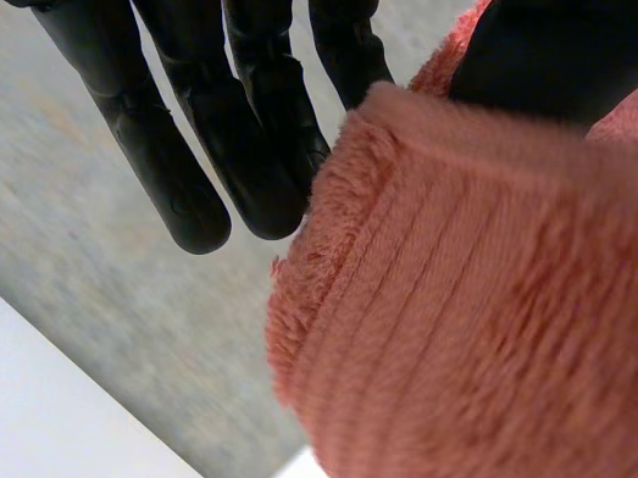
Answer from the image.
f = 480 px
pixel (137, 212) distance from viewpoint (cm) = 66.8
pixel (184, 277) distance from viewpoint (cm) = 69.0
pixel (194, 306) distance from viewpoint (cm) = 69.8
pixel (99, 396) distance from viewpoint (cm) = 66.4
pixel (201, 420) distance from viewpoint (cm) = 71.8
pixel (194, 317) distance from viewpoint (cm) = 70.0
